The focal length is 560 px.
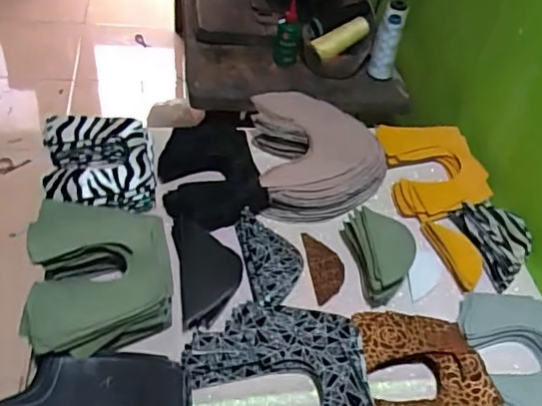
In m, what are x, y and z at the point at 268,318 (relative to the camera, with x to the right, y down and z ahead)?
(-0.003, 0.127, 0.616)

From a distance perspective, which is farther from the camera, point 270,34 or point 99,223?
point 270,34

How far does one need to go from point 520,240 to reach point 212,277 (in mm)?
392

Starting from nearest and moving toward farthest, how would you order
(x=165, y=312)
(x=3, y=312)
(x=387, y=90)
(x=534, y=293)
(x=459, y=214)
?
(x=165, y=312), (x=534, y=293), (x=459, y=214), (x=387, y=90), (x=3, y=312)

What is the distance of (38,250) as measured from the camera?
62.2 centimetres

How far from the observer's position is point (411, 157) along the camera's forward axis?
2.792 feet

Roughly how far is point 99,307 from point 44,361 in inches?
2.79

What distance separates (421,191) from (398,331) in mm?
248

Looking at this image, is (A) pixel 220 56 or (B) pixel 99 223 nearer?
(B) pixel 99 223

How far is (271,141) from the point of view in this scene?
82.1 centimetres

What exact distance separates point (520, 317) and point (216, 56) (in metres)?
0.674

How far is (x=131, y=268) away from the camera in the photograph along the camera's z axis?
0.620 meters

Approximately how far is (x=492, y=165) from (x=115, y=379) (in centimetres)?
63.4

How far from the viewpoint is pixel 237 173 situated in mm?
774

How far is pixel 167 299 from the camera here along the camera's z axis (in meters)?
0.604

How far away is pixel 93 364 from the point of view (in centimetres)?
55.5

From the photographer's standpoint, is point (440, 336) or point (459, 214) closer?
point (440, 336)

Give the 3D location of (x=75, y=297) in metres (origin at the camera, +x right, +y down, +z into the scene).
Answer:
(-0.204, 0.099, 0.588)

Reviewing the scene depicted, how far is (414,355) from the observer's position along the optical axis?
0.606 m

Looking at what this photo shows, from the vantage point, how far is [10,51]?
2594 mm

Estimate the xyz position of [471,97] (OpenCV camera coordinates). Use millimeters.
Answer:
(319, -168, 892)

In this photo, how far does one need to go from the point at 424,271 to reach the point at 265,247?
0.658ft

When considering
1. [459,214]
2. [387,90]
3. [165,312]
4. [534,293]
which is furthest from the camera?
[387,90]
